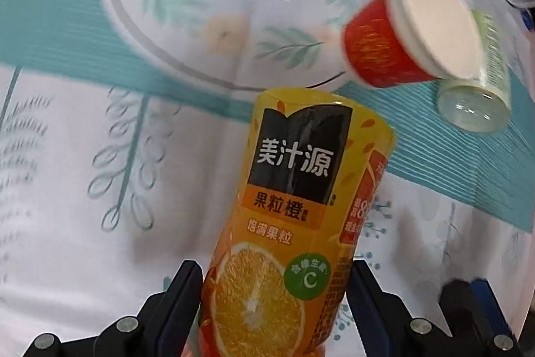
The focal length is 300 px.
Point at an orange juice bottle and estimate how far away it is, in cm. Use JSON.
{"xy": [316, 157], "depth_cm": 9.0}
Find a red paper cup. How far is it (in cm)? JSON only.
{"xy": [416, 31], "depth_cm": 11.1}
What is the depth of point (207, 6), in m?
0.145
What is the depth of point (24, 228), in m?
0.112
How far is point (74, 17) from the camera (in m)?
0.117
